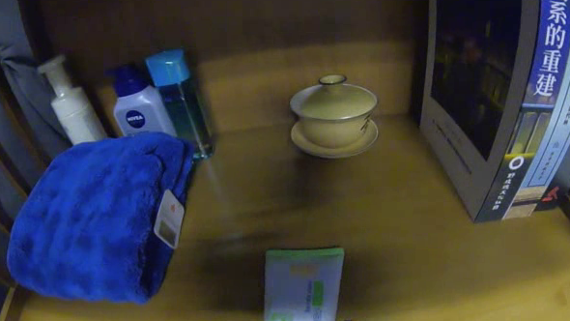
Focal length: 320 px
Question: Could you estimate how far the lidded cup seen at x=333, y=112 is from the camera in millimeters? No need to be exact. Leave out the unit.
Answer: 297

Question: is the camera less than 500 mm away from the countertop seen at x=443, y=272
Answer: yes

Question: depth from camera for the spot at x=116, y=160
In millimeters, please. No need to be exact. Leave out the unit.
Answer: 279

